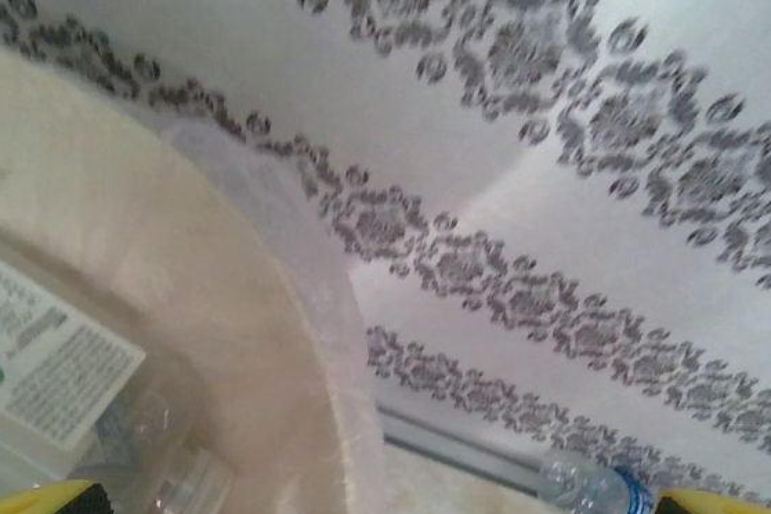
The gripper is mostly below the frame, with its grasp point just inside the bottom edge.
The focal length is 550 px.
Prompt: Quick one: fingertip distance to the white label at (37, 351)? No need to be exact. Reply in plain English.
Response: It measures 16 cm.

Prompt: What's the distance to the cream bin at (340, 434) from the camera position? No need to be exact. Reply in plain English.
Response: About 16 cm from the camera.

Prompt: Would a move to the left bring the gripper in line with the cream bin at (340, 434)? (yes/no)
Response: Yes

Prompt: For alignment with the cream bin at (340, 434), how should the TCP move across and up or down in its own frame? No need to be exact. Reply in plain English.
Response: The gripper should go 1 cm left and 3 cm down.

